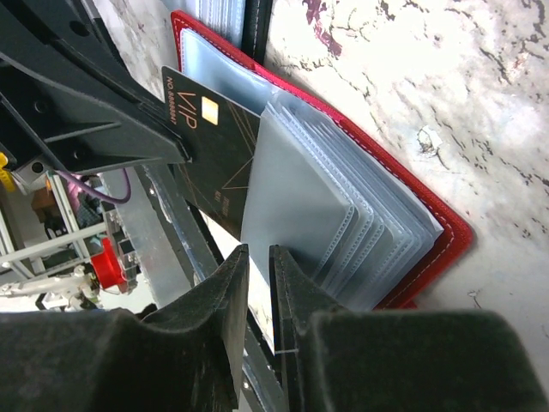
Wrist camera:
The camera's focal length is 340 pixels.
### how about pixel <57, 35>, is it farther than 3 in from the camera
Yes.

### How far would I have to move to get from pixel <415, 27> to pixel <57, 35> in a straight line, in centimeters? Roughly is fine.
16

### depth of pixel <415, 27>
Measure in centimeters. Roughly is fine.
9

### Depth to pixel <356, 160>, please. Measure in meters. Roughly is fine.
0.11

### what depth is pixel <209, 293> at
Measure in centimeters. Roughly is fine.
9

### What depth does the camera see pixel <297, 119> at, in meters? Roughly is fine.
0.12

